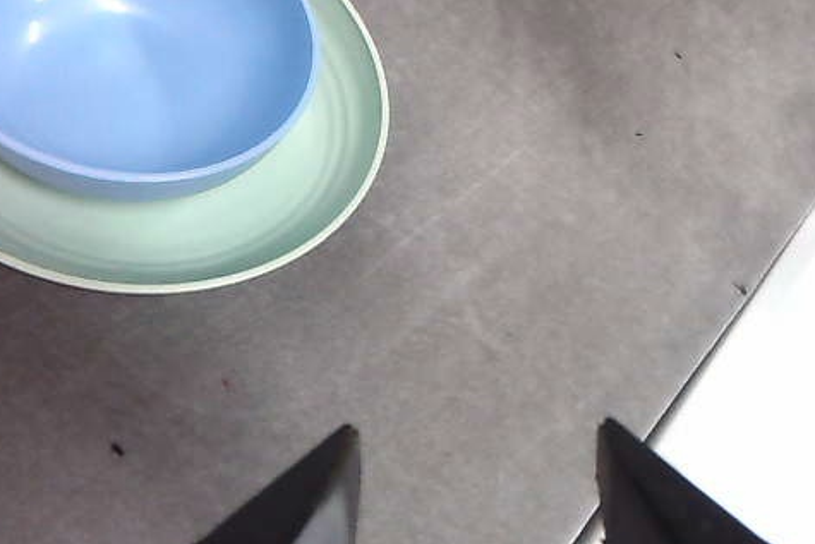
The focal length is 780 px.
Prompt: If the camera pans left, will the bowl at 108,18 drift toward the middle of the frame?
Response: yes

Prompt: With pixel x increasing to the right, is the bowl at 108,18's x-coordinate minus the image centre's x negative or positive?
Response: negative

